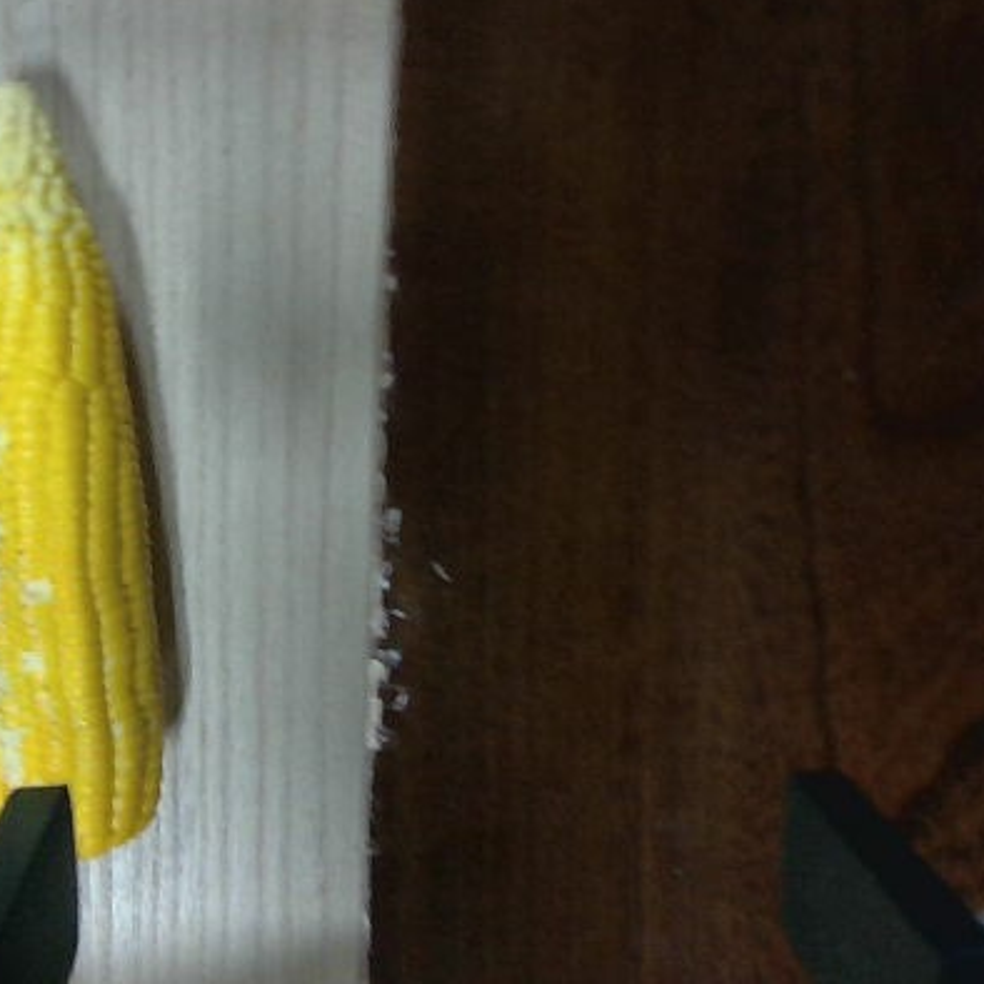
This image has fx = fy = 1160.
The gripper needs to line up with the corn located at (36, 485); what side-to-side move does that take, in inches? About 3.1in left.
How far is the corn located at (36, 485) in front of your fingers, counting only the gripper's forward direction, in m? Around 0.100m forward.
